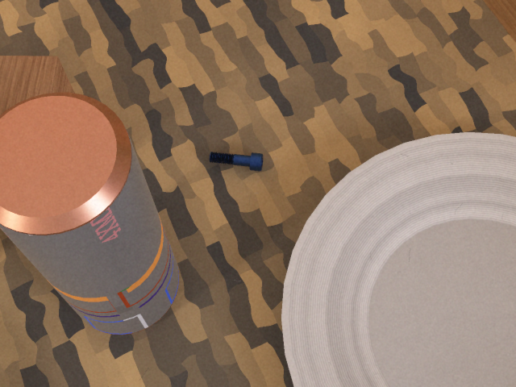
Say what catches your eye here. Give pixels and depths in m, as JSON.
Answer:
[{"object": "can", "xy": [85, 211], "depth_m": 0.232}]

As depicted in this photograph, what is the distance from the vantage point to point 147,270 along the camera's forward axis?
0.296 meters

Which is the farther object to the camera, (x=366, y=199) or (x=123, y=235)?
(x=366, y=199)

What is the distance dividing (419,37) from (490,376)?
193mm

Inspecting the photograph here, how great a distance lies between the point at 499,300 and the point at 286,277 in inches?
4.02

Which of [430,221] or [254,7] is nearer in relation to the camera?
[430,221]

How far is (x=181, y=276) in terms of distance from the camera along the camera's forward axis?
0.361 m

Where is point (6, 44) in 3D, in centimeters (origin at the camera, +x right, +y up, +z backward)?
(-14.6, 8.6, -42.4)

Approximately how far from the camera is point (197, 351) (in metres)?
0.345

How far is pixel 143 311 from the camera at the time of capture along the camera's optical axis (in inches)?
12.83

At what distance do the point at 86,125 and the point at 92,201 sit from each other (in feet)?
0.091

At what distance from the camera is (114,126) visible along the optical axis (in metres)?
0.244

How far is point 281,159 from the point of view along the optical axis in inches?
15.25

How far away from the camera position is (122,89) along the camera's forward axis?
16.09 inches

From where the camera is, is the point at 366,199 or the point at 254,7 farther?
the point at 254,7

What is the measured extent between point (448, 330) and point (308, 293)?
0.223 feet

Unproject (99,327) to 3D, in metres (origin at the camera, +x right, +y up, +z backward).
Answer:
(-0.073, -0.062, -0.338)

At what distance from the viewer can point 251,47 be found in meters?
0.419
